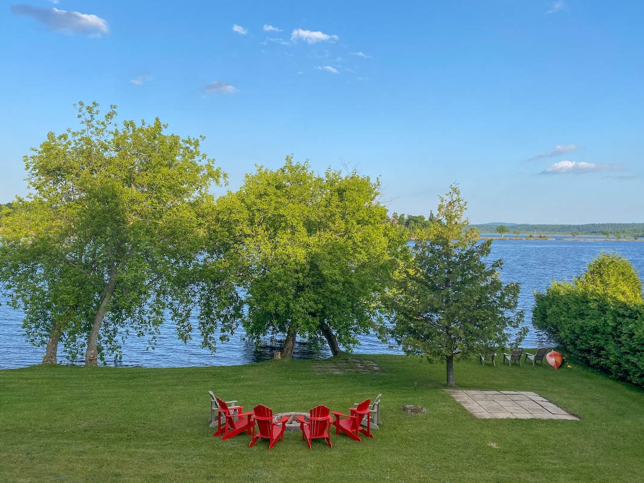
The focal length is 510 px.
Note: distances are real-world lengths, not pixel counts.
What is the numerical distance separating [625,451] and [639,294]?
70.0 feet

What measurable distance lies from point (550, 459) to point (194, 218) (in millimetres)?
18763

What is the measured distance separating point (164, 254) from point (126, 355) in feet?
39.6

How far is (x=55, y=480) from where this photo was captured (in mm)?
9147

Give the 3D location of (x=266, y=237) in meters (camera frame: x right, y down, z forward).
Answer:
(-2.77, -0.18, 25.45)

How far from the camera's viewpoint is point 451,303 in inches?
726

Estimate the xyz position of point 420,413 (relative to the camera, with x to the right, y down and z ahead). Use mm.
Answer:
(2965, 5174, 15413)

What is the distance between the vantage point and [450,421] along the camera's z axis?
14637 mm

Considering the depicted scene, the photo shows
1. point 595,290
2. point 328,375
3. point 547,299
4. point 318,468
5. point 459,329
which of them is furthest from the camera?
point 547,299

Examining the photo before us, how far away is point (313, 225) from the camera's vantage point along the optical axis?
28174 mm

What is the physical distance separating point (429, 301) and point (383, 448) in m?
7.07

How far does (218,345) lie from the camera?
125 feet

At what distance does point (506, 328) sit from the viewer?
18.6 m

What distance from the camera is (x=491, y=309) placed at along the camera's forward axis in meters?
18.7

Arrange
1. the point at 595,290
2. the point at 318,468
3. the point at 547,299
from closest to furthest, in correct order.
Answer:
1. the point at 318,468
2. the point at 595,290
3. the point at 547,299

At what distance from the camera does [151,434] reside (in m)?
13.0

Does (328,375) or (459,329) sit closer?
(459,329)

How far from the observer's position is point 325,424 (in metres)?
12.4

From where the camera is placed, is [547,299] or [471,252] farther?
[547,299]

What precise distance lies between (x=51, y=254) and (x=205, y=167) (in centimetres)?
853

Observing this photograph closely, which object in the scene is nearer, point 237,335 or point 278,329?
point 278,329

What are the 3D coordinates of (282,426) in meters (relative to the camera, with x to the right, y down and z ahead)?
(-0.98, 4.54, 12.55)

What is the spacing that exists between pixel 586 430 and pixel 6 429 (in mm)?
15481
